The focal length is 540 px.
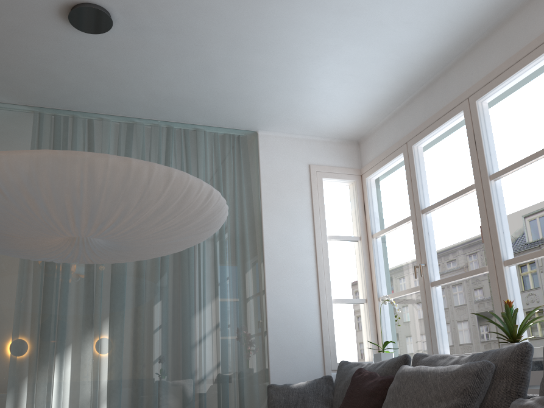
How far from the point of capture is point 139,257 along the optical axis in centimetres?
289

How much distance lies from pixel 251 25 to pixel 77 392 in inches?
101

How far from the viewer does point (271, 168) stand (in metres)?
4.48

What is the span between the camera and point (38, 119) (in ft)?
12.9

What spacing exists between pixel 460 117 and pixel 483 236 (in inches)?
1386

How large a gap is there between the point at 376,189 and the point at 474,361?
3827cm

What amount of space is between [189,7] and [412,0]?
1.25 metres

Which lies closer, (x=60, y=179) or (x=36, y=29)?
(x=60, y=179)

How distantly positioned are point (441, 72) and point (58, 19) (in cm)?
250

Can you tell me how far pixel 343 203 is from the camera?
3296 centimetres

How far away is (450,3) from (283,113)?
1517mm

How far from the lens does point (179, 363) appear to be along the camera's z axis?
373 cm

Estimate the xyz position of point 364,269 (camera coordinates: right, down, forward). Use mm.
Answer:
(771, 547, 4488)

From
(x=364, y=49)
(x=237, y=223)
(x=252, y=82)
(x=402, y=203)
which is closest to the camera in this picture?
(x=364, y=49)

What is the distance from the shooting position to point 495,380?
2.28 metres

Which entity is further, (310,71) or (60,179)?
(310,71)

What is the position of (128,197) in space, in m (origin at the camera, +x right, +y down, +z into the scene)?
(-0.58, -0.03, 2.18)

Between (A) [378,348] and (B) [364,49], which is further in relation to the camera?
(A) [378,348]

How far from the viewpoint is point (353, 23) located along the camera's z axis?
3.27m

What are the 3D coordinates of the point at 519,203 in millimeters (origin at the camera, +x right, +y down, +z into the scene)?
(11976, -25, 26497)

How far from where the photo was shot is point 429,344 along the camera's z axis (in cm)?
371

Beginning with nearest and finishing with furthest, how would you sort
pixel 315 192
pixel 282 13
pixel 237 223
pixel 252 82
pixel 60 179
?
pixel 60 179 < pixel 282 13 < pixel 252 82 < pixel 237 223 < pixel 315 192

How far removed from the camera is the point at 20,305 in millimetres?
3494
